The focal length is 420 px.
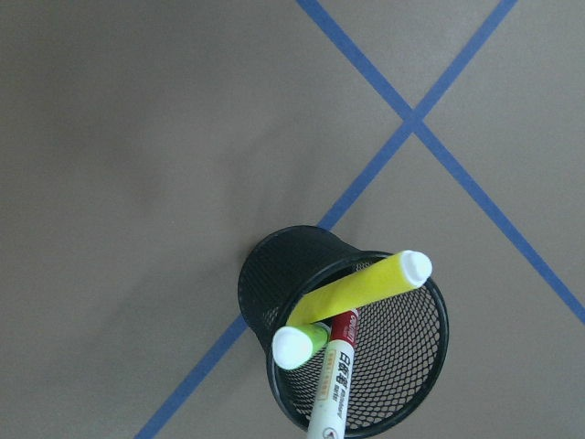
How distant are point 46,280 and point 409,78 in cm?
25.6

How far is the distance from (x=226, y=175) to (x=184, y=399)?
14.5cm

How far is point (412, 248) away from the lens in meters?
0.304

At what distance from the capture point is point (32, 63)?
8.66 inches

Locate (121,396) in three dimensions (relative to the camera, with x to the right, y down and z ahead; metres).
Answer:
(-0.105, 0.107, 0.259)

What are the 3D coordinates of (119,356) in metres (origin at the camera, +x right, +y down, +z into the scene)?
(-0.104, 0.081, 0.255)

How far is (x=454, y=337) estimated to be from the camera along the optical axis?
1.075 feet

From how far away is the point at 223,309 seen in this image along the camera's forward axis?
27.0 cm

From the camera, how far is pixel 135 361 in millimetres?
258

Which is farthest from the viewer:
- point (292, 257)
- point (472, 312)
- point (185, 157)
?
point (472, 312)

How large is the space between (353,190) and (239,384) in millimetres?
149

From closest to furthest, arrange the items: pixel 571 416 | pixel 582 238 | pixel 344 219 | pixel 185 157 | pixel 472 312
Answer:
pixel 185 157 → pixel 344 219 → pixel 472 312 → pixel 582 238 → pixel 571 416

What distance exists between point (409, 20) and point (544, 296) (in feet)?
0.802

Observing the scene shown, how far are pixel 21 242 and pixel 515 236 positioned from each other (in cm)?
33.7

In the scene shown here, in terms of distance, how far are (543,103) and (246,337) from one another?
10.91 inches

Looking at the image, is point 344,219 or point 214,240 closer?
point 214,240

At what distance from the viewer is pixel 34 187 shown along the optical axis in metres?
0.229

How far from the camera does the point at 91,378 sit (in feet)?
0.826

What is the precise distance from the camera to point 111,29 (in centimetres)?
22.8

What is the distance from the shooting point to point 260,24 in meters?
0.250

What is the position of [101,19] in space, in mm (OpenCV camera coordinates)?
(-102, -108, 226)

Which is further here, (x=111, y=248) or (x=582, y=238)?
(x=582, y=238)

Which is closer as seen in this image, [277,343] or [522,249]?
[277,343]
